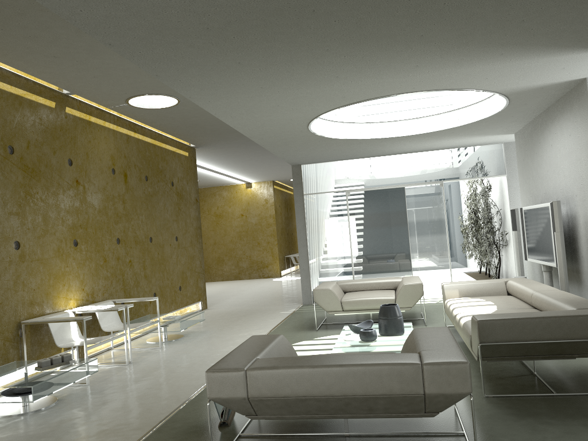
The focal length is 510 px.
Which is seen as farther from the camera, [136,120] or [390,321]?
[136,120]

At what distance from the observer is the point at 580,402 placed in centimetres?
353

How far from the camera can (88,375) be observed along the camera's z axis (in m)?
4.73

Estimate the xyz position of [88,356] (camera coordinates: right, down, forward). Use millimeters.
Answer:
(-2568, 1699, 6369)

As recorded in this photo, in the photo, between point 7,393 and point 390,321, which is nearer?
point 7,393

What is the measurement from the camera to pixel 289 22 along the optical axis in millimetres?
3323

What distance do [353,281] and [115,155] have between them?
3951 mm

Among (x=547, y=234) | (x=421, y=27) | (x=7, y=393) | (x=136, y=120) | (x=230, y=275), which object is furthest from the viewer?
(x=230, y=275)

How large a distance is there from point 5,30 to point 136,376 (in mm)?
3487

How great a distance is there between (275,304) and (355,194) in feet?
8.91

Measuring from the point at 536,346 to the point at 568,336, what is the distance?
227 millimetres

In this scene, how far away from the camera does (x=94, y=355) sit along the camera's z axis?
255 inches

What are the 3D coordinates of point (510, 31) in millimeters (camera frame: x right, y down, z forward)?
(1617, -1411, 3808)

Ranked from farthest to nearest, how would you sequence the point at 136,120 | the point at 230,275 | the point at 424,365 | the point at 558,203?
the point at 230,275
the point at 136,120
the point at 558,203
the point at 424,365

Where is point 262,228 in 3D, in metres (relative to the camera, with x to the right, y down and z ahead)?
(-1.06, 0.28, 17.32)

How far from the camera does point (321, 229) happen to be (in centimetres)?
976

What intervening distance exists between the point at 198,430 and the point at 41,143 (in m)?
3.93

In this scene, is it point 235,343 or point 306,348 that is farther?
point 235,343

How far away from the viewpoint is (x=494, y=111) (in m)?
6.61

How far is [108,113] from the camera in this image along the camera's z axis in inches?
287

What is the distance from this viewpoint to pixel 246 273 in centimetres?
1741

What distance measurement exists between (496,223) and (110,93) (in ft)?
25.4

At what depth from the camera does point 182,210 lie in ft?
31.5
